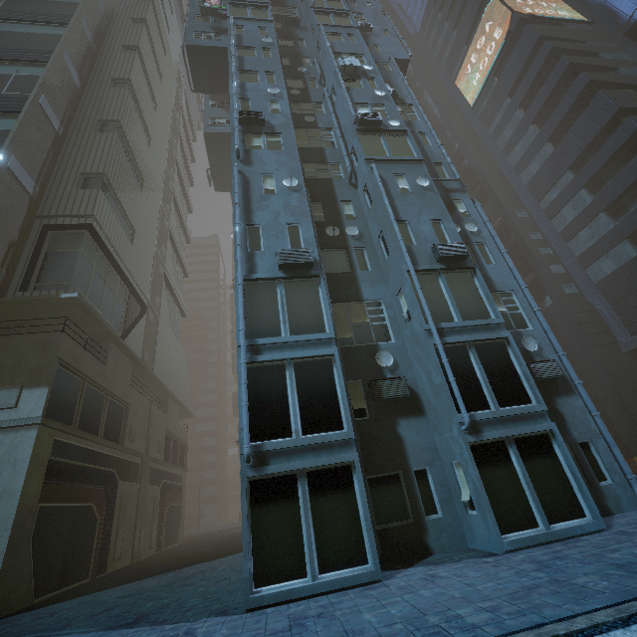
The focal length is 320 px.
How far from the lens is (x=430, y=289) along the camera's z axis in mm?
11656

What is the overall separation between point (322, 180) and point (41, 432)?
54.4ft

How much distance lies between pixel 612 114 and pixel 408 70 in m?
32.8

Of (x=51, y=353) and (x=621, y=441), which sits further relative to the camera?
(x=621, y=441)

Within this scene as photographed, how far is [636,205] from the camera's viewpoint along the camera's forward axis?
23.1m

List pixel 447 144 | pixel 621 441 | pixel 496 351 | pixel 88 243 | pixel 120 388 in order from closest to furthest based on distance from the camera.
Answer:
pixel 496 351, pixel 88 243, pixel 120 388, pixel 621 441, pixel 447 144

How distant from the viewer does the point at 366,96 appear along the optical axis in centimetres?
1794

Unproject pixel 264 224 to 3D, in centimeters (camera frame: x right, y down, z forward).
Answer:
(-207, -359, 1216)

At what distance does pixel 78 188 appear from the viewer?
19734 mm

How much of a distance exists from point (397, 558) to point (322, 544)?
103 inches

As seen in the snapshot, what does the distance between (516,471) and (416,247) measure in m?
8.06

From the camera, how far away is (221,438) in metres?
70.8

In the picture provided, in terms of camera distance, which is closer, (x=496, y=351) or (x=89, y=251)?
(x=496, y=351)

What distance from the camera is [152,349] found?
1043 inches

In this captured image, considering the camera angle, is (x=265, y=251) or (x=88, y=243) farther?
(x=88, y=243)

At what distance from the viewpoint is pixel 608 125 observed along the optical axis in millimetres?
24234

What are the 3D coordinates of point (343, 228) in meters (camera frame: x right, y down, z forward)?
(1.17, -4.14, 14.63)

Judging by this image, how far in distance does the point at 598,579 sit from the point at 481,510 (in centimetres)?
316

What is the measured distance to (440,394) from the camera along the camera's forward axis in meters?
9.78

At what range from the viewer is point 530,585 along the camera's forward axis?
5.42 m

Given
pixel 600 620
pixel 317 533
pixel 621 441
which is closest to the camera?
pixel 600 620

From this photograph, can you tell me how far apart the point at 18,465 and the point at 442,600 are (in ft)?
49.0

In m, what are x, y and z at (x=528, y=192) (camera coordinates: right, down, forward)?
(20.39, -12.25, 31.00)
